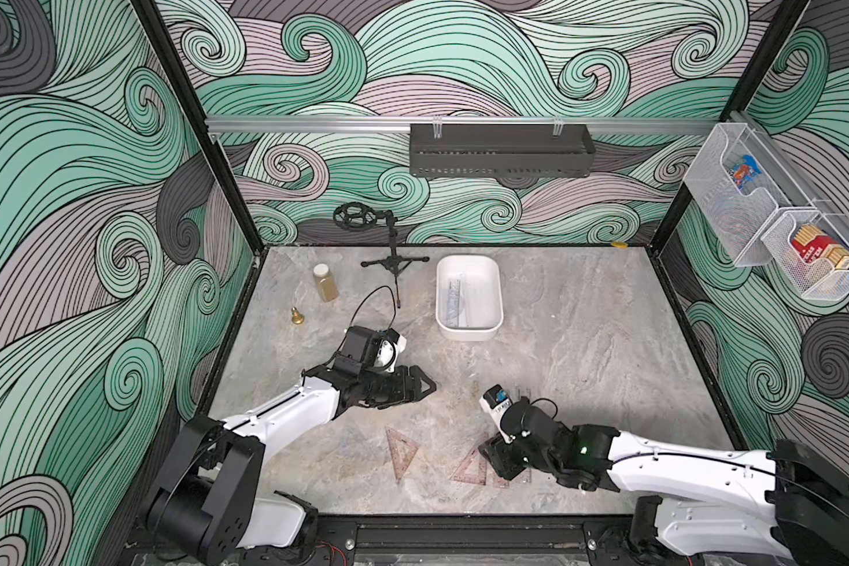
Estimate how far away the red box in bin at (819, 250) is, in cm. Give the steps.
True span ≈ 8.7 cm
Edges: (796, 232), (842, 268)
Apparent span = √((842 − 796)² + (268 − 232)²) = 58 px
Focal length ≈ 420 px
Distance from the camera = focal length × true span ÷ apparent span = 420 × 8.7 ÷ 58 = 63.0 cm
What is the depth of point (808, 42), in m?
0.767
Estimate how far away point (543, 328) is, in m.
1.056
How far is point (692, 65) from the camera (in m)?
0.882
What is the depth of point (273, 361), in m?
1.002
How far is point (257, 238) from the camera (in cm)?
123.0
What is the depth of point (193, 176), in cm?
97.0
